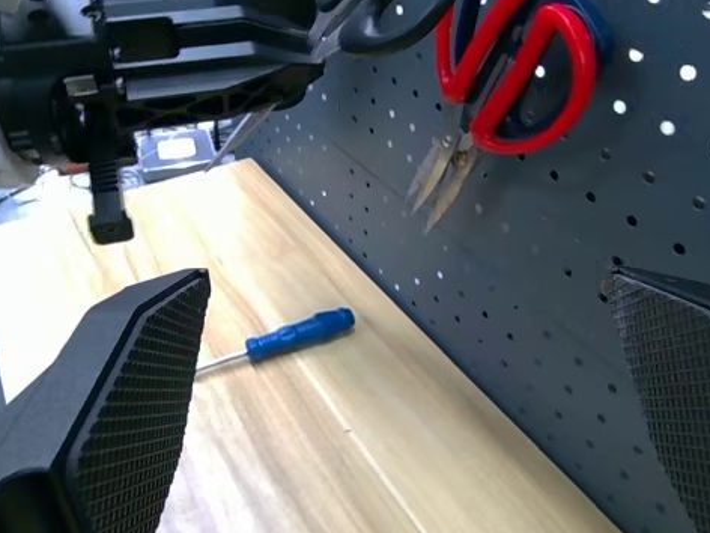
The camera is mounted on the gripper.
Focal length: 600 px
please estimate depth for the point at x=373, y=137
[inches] 16.8 inches, roughly.
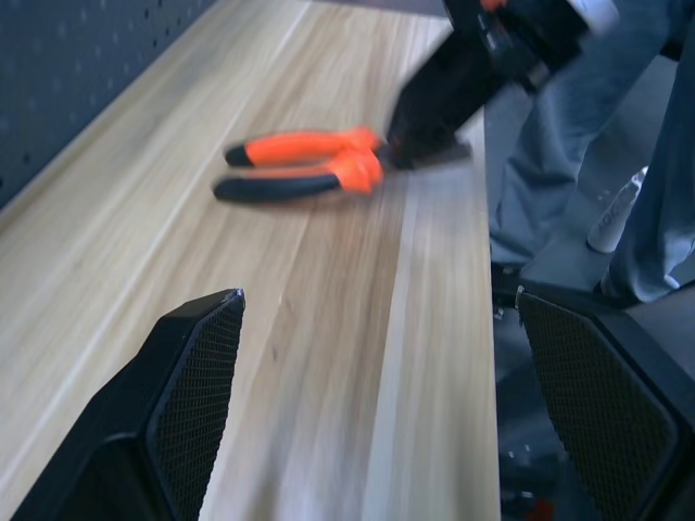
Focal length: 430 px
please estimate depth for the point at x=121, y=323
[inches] 8.2 inches, roughly.
